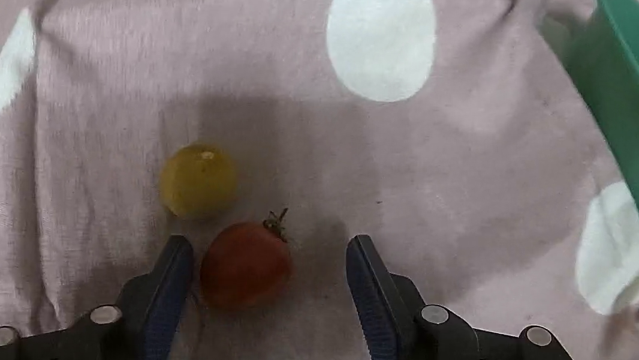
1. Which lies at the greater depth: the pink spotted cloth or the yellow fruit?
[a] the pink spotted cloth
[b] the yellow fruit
a
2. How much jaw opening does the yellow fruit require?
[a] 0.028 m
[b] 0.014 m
a
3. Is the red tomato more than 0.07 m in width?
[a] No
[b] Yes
a
